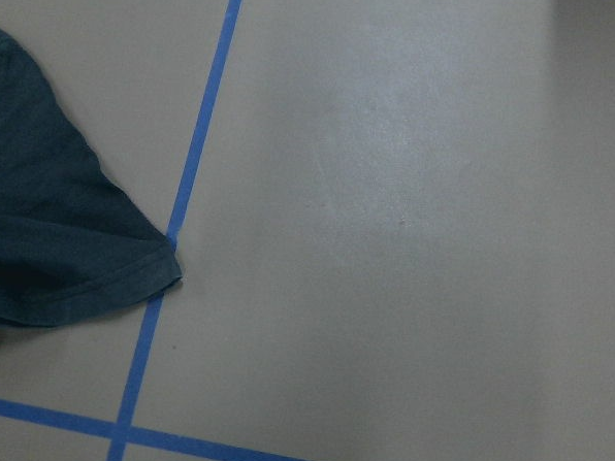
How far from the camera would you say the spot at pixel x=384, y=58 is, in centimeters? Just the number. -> 36.8
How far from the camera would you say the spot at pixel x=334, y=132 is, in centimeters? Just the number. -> 35.3
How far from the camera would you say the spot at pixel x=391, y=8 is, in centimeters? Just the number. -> 38.0
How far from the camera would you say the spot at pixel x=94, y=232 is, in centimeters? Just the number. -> 33.5
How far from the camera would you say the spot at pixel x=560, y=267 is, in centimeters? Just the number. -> 31.8
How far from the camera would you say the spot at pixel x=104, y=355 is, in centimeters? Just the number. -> 31.5
